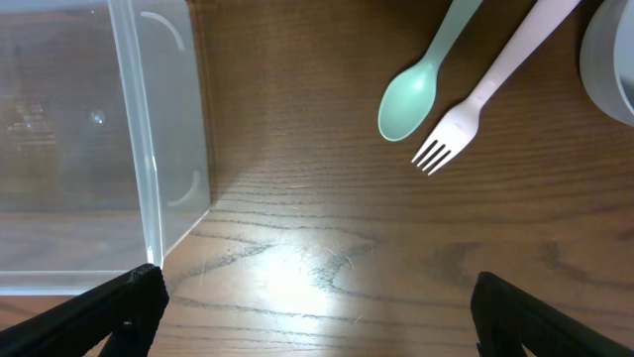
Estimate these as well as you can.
Q1. Which way to the spoon seen at (410,92) from the tool tip, left or right?
A: left B: right
A1. B

Q2. Which way to the container seen at (104,177) from the tool tip, left or right?
A: left B: right
A2. A

Q3. Which way to the pale fork seen at (454,132) from the tool tip, left or right?
A: left B: right
A3. B

Q4. How far does the arm still need to advance before the fingertips are even with the pale fork seen at (454,132)?
A: 696 millimetres B: 317 millimetres C: 144 millimetres
A4. C

Q5. Find the gripper-frame vertical offset from the pointing axis to the spoon seen at (410,92).
A: down by 32 millimetres B: up by 32 millimetres
A5. B

